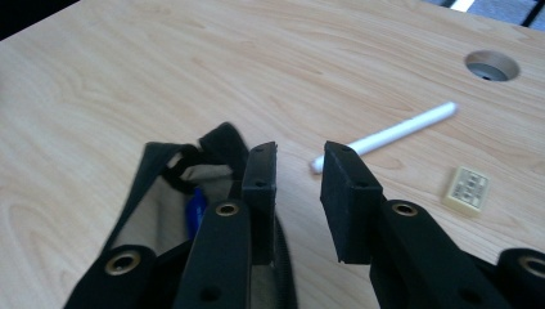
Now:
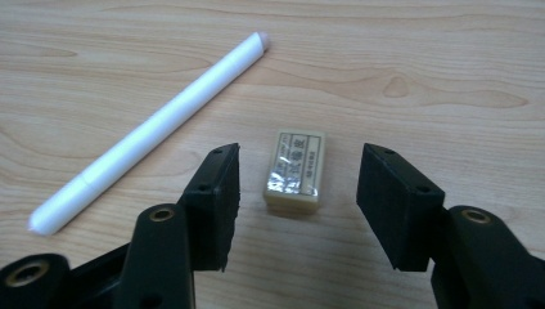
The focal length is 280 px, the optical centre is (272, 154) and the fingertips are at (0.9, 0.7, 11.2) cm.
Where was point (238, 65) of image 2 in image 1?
[435, 118]
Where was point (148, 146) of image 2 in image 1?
[371, 148]
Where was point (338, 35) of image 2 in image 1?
[505, 120]
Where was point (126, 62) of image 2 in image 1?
[354, 89]
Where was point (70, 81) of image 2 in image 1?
[318, 90]
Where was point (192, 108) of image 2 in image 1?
[399, 136]
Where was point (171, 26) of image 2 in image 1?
[385, 75]
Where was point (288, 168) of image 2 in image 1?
[464, 189]
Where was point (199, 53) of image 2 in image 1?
[404, 100]
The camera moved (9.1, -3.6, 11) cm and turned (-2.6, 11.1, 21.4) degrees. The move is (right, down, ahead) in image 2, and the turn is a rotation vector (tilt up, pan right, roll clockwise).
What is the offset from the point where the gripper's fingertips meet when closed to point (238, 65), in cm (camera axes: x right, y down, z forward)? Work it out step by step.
Same point in image 1: (435, 118)
Lens distortion: small
Corrected for the turn = (435, 118) rotated by (2.6, -11.1, -21.4) degrees = (347, 65)
Parallax in x = 347 - 238 = 109 px
Pixels from centre = 347 - 272 = 75 px
Depth = (focal length · move right - pixels from centre · move ahead) / parallax = (280 · 9.1 - 75 · 11) / 109 = (2548 - 825) / 109 = 1723 / 109 = 15.8 cm
Right of the camera = (x - centre x) · depth / focal length = (238 - 272) · 15.8 / 280 = -1.9 cm
Down from the camera = (y - centre y) · depth / focal length = (65 - 154) · 15.8 / 280 = -5.0 cm
From the fingertips = (right, down, depth) - fingertips = (-1.9, -5.0, 15.8) - (0.9, 0.7, 11.2) = (-2.8, -5.7, 4.6) cm
If I closed now, would that point be between the fingertips? no
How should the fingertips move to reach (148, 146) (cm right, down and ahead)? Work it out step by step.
Same point in image 1: (371, 148)
Lens distortion: small
Corrected for the turn = (371, 148) rotated by (2.6, -11.1, -21.4) degrees = (304, 112)
Parallax in x = 304 - 148 = 156 px
Pixels from centre = 304 - 272 = 32 px
Depth = (focal length · move right - pixels from centre · move ahead) / parallax = (280 · 9.1 - 32 · 11) / 156 = (2548 - 352) / 156 = 2196 / 156 = 14.1 cm
Right of the camera = (x - centre x) · depth / focal length = (148 - 272) · 14.1 / 280 = -6.2 cm
Down from the camera = (y - centre y) · depth / focal length = (146 - 154) · 14.1 / 280 = -0.4 cm
From the fingertips = (right, down, depth) - fingertips = (-6.2, -0.4, 14.1) - (0.9, 0.7, 11.2) = (-7.1, -1.1, 2.9) cm
If I closed now, would that point be between the fingertips? no
